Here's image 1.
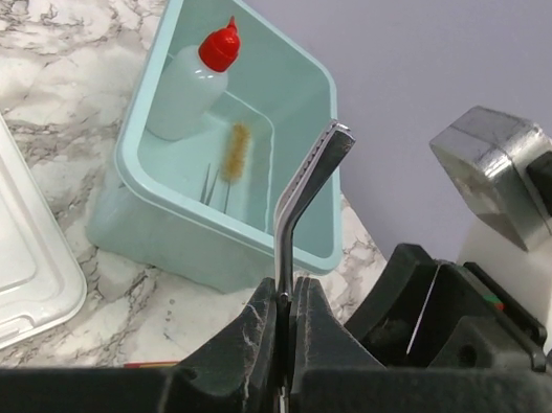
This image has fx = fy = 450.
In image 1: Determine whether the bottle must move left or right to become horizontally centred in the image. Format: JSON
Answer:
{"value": "right"}
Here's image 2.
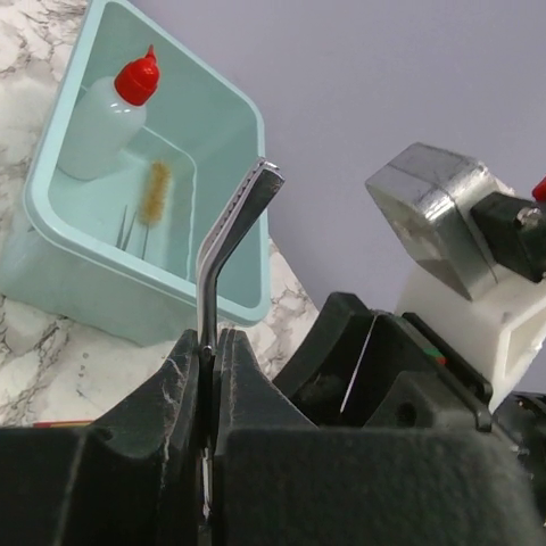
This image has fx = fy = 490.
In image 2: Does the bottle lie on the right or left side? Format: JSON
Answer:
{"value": "left"}
